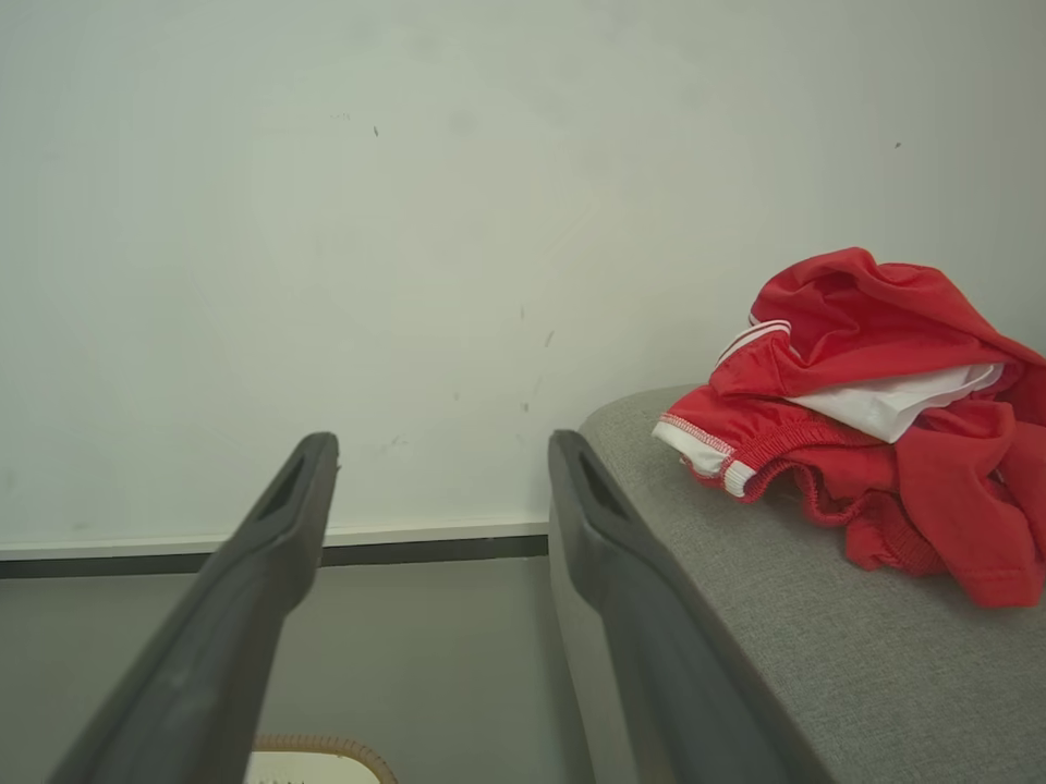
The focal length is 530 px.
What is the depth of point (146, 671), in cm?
6.1
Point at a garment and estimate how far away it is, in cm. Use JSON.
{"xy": [875, 395], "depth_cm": 27.9}
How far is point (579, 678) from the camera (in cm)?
46.5
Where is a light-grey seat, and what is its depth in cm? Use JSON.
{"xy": [937, 689], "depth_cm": 22.5}
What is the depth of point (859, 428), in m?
0.285
